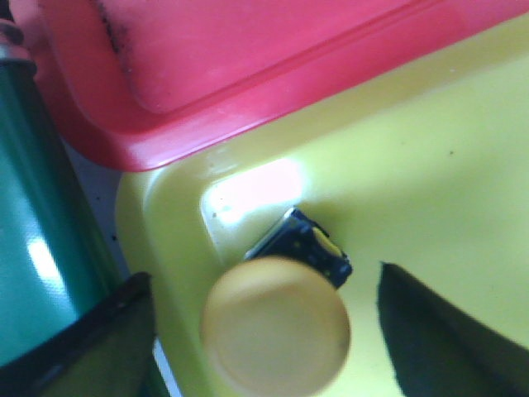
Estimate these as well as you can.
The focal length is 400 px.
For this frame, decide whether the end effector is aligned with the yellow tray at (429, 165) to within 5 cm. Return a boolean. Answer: False
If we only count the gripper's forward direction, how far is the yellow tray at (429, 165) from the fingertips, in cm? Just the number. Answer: 5.8
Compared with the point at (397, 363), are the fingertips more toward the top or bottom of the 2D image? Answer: Top
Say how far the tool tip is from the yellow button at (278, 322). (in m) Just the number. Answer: 0.017
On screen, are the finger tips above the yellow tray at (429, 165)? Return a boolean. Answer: False
